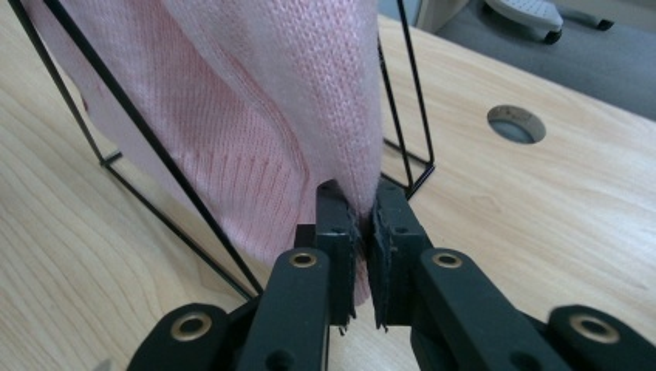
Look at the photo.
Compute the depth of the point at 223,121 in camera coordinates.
around 14.0 cm
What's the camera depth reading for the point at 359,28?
around 7.5 cm
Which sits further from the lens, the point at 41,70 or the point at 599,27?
the point at 599,27
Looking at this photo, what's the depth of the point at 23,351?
around 17.2 cm
